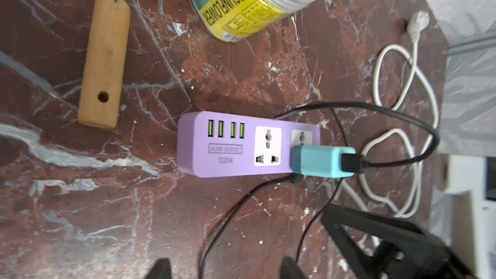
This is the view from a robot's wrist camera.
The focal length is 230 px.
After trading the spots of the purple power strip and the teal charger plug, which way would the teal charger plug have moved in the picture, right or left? left
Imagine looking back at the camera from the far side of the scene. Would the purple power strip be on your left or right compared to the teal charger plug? right
